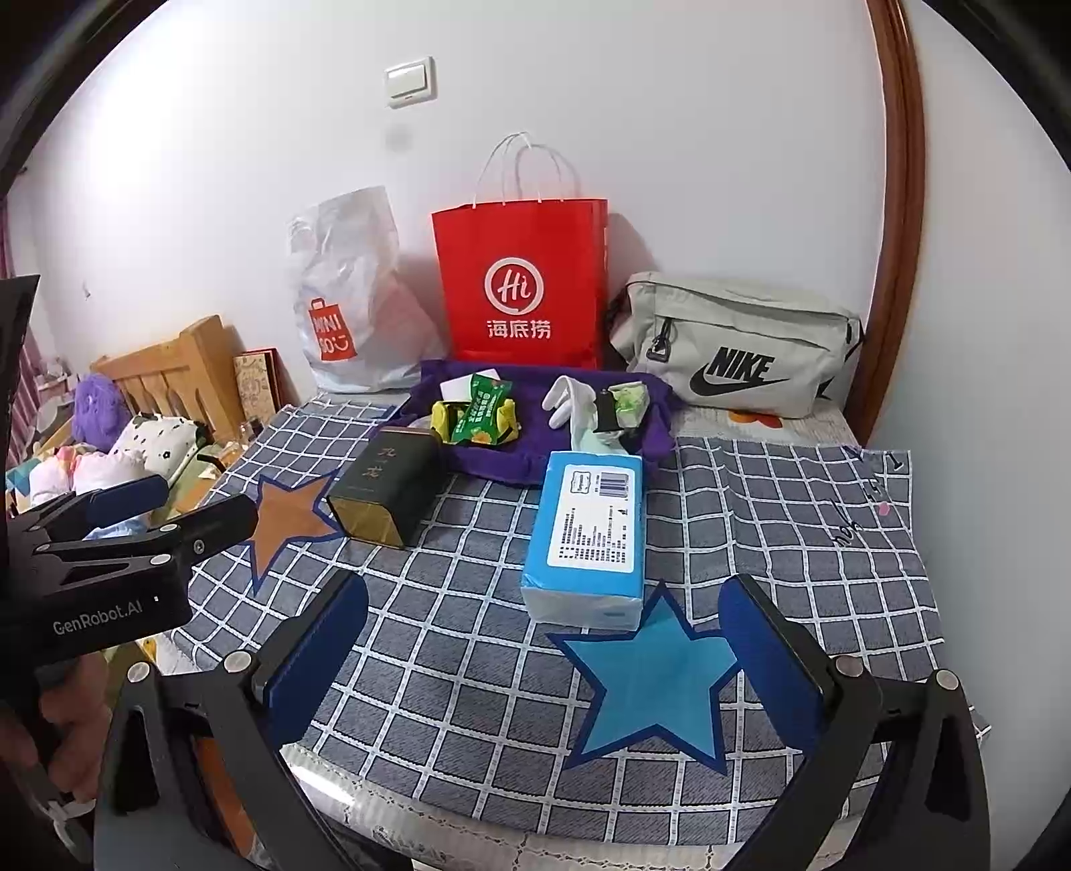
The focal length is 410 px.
which farther the purple towel @ (519, 461) or the blue star @ (656, 679) - The purple towel
breadth of the blue tissue pack - 8.7 centimeters
farthest of the green snack packet and the blue tissue pack - The green snack packet
